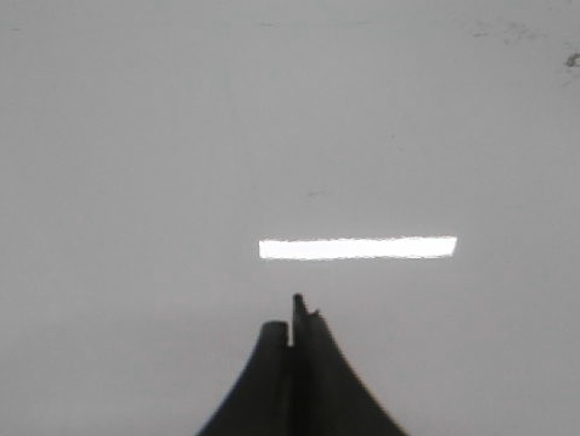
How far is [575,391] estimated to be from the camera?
12.30 inches

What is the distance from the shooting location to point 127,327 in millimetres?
322

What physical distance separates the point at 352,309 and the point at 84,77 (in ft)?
0.649

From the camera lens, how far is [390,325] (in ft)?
1.044

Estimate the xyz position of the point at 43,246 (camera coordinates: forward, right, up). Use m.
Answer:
(0.328, -0.135, -0.015)

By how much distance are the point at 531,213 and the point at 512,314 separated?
55 millimetres

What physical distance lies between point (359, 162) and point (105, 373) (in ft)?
0.578

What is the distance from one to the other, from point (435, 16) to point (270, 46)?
0.309ft

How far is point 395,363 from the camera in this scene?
1.037 ft

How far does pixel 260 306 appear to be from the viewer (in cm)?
32.1

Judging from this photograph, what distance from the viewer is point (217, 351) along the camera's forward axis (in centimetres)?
31.9

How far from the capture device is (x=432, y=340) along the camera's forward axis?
317 millimetres

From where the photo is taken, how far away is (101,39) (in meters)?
0.340

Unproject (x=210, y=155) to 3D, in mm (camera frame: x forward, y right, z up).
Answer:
(331, -44, 35)

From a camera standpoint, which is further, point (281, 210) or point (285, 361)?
point (281, 210)

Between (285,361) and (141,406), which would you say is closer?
(285,361)

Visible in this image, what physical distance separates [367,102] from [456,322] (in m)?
0.127

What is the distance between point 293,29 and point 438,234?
0.140 m

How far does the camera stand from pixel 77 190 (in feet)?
1.086

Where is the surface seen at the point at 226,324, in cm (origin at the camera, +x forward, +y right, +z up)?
(32.0, -3.4, -5.7)
